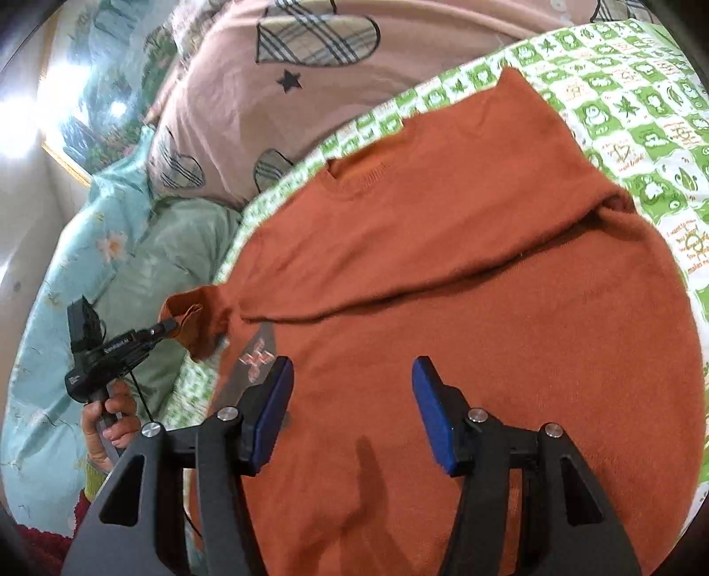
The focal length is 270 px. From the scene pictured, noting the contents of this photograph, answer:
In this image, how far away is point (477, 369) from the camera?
14.1 centimetres

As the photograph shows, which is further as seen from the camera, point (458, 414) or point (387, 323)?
point (387, 323)

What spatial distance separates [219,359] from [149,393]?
0.942 ft

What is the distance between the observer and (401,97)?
342 mm

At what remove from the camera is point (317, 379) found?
0.231 meters

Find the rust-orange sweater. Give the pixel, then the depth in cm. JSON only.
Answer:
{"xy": [465, 310], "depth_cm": 16.6}

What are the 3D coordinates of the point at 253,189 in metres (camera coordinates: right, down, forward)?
(-0.232, -0.243, 0.584)

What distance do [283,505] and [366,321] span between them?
179 mm

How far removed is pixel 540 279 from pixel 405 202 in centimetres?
15.7

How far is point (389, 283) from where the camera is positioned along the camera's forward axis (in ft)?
0.706

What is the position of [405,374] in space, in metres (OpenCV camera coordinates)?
(0.036, 0.055, 0.177)

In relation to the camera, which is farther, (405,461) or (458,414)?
(405,461)

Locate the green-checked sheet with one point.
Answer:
[642, 115]

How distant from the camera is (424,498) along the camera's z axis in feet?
0.391

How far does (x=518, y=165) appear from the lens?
0.551ft

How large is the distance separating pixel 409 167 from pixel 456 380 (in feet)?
0.743

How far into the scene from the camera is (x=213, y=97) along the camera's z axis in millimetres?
379

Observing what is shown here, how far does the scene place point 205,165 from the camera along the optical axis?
0.532m

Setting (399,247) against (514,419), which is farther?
(399,247)
